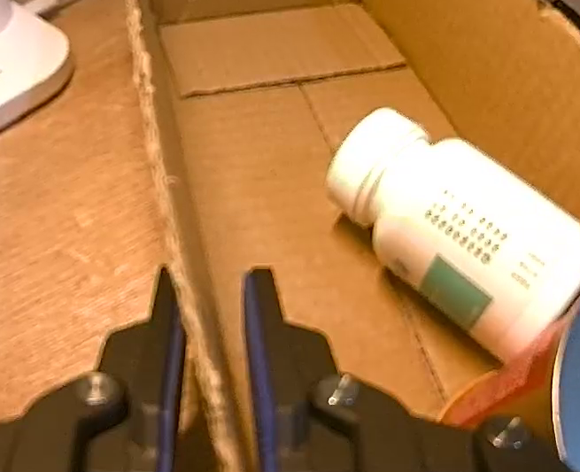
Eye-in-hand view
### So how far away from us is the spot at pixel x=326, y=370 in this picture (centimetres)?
9.1 cm

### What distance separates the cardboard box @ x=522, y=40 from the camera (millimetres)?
164 mm

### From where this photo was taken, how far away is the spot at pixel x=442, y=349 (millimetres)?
155 mm

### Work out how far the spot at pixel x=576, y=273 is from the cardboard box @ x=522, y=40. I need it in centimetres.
8.5 cm

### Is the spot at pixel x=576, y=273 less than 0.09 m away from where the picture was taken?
Nope

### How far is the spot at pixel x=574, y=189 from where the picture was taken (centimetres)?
15.6 cm

